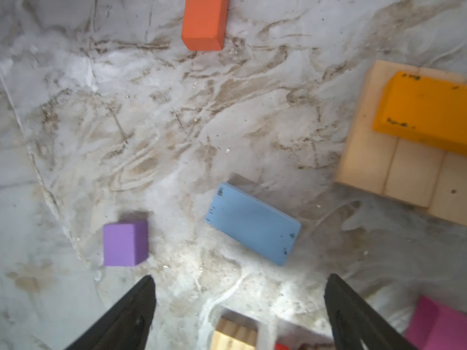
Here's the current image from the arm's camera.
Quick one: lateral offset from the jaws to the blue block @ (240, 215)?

Right 1 millimeter

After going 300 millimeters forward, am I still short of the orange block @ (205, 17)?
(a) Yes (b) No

b

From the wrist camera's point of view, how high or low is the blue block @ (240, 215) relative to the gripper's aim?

Up 4 millimeters

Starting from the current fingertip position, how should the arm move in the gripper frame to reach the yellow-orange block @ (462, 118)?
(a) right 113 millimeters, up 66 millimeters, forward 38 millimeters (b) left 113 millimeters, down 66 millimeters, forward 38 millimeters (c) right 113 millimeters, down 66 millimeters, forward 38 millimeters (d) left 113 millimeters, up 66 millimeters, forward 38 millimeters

a

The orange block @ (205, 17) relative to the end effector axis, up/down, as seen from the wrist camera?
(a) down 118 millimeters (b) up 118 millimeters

b

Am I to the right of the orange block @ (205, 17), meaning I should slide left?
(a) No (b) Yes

b

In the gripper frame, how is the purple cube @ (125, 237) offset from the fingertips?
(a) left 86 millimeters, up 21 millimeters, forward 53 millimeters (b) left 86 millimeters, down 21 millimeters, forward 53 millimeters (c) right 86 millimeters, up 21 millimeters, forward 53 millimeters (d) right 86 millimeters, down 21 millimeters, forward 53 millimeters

b

